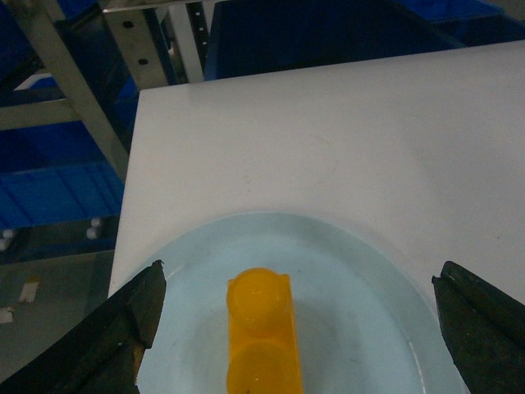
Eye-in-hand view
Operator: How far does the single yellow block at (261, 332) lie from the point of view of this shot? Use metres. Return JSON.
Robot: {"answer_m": 0.135}
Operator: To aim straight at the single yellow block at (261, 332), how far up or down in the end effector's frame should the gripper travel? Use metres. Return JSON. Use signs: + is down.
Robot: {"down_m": 0.044}
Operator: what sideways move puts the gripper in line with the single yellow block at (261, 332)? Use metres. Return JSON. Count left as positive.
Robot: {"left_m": 0.012}
